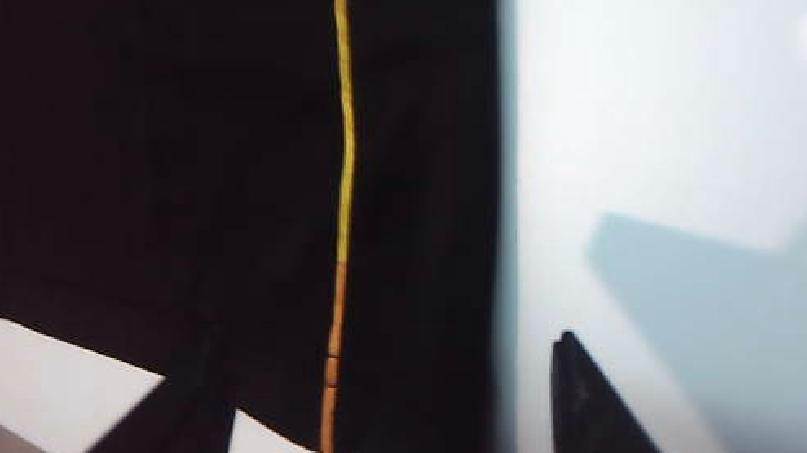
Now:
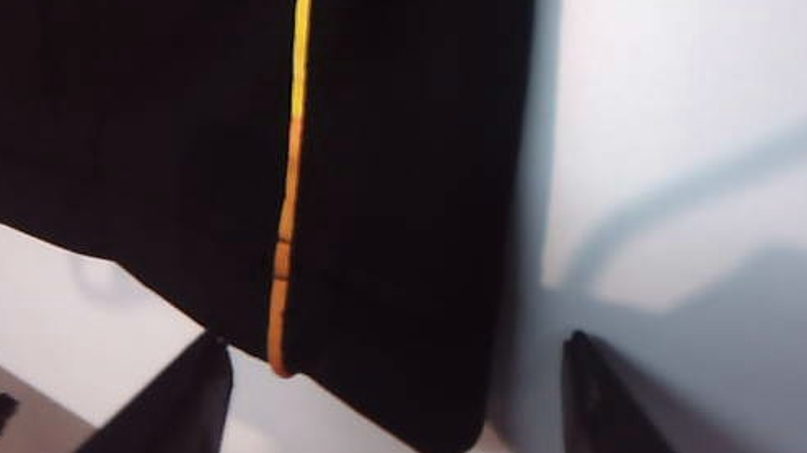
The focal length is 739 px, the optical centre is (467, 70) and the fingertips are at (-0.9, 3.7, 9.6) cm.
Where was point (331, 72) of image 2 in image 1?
[365, 230]
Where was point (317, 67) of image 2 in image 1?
[356, 227]
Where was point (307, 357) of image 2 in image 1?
[351, 446]
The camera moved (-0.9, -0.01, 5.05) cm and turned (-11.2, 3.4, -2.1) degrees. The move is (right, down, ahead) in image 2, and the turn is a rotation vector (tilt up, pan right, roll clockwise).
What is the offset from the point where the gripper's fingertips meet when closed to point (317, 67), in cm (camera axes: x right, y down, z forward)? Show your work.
In image 1: (356, 227)
Lens distortion: small
Without the rotation = (356, 227) rotated by (11.2, -3.4, 2.1) degrees = (310, 76)
Shift in y = 76 - 67 = 9 px, too small to triangulate
Depth ≈ 11.8 cm
Right of the camera = (x - centre x) · depth / focal length = (317 - 467) · 11.8 / 739 = -2.4 cm
Down from the camera = (y - centre y) · depth / focal length = (67 - 70) · 11.8 / 739 = 0.0 cm
From the fingertips = (right, down, depth) - fingertips = (-2.4, 0.0, 11.8) - (-0.9, 3.7, 9.6) = (-1.5, -3.7, 2.2) cm
Between the fingers? no
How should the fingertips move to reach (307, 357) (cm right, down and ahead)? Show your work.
In image 1: (351, 446)
Lens distortion: small
Without the rotation = (351, 446) rotated by (11.2, -3.4, 2.1) degrees = (305, 277)
Shift in y = 277 - 357 = -80 px
Pixels from centre = 277 - 70 = 207 px
Depth = (focal length · move down - pixels from centre · move ahead) / shift = (739 · (-0.01) - 207 · 5.05) / (-80) = (-7.39 - 1045.35) / (-80) = -1052.74 / (-80) = 13.2 cm
Right of the camera = (x - centre x) · depth / focal length = (307 - 467) · 13.2 / 739 = -2.9 cm
Down from the camera = (y - centre y) · depth / focal length = (357 - 70) · 13.2 / 739 = 5.1 cm
From the fingertips = (right, down, depth) - fingertips = (-2.9, 5.1, 13.2) - (-0.9, 3.7, 9.6) = (-2.0, 1.4, 3.6) cm
Between the fingers? no
